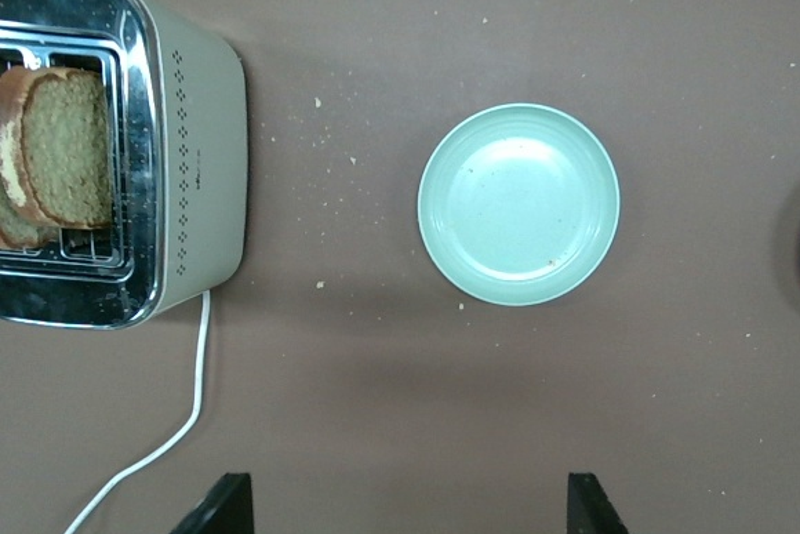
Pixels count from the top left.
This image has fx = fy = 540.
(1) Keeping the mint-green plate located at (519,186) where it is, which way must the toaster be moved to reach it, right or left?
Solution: Right
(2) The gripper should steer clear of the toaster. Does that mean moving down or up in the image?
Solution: Down
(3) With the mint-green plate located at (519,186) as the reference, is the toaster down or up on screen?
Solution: Up
